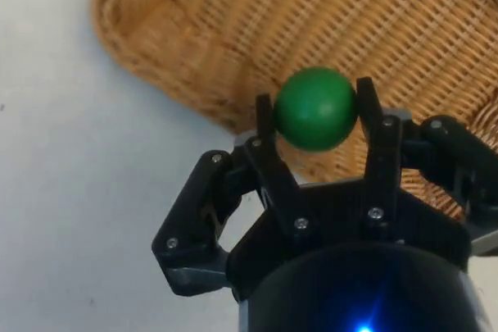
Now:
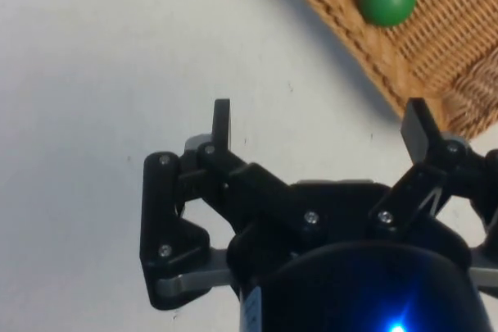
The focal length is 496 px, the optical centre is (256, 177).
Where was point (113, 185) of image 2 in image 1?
[88, 328]
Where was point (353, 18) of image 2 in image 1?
hidden
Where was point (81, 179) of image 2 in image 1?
[54, 328]
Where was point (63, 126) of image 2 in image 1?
[21, 282]
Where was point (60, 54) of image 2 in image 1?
out of view
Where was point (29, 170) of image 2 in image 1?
[1, 328]
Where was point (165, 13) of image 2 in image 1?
[93, 157]
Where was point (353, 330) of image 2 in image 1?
on the gripper
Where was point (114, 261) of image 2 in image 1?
out of view
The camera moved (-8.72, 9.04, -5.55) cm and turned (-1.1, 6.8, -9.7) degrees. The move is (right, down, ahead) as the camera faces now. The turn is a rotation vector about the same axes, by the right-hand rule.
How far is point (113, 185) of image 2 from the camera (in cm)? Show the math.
Same point in image 1: (88, 328)
Lens distortion: small
With the camera's turn undone = (88, 328) rotated by (1.1, -6.8, 9.7) degrees = (-3, 288)
Shift in x = -3 - 113 = -116 px
Pixels from centre = -3 - 256 = -259 px
Depth = (focal length * move right - pixels from centre * move ahead) / shift = (496 * (-8.72) - (-259) * (-5.55)) / (-116) = (-4325.12 - 1437.45) / (-116) = -5762.57 / (-116) = 49.7 cm
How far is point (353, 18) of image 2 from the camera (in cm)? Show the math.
Same point in image 1: hidden, so can't triangulate
Depth ≈ 39.3 cm
